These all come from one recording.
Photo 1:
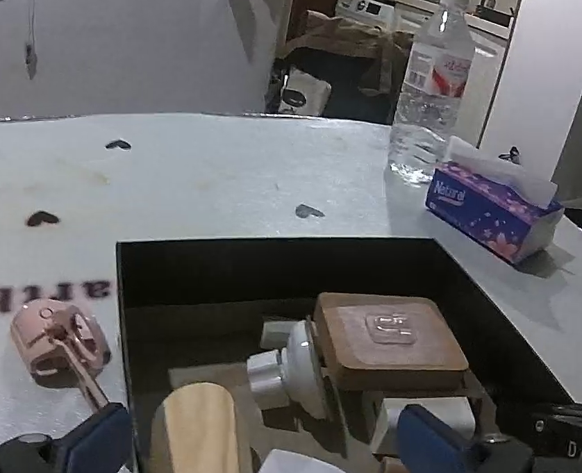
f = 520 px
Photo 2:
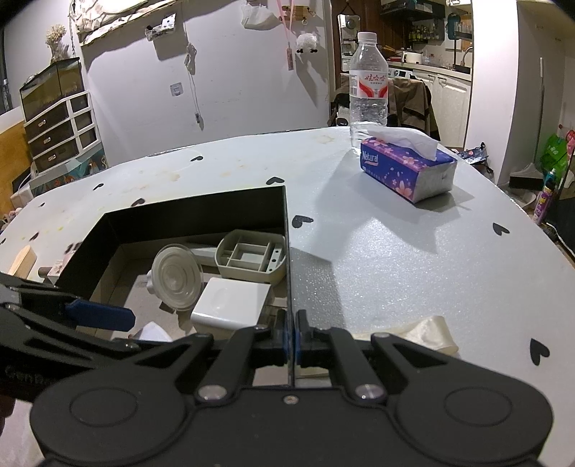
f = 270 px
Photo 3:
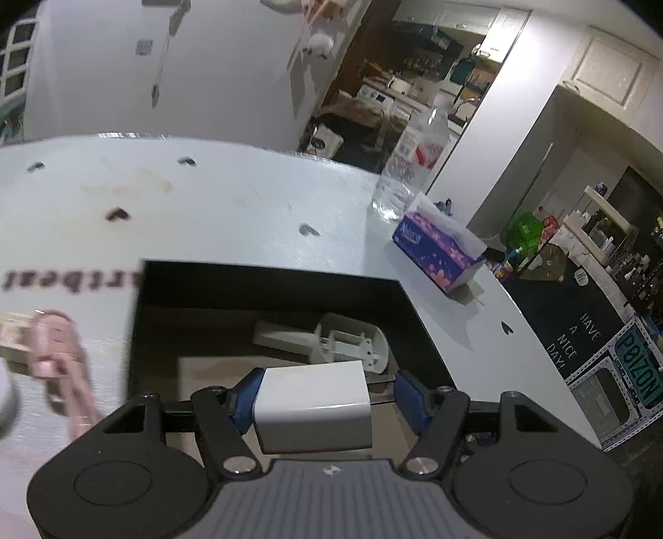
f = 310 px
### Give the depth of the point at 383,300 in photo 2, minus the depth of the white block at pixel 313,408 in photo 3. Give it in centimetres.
9.6cm.

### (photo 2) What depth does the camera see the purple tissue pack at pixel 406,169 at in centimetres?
29.5cm.

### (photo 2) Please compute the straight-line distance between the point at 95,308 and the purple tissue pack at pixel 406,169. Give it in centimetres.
34.4cm.

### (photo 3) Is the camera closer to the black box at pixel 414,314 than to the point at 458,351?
Yes.

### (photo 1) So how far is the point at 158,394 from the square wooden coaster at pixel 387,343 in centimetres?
12.2cm.

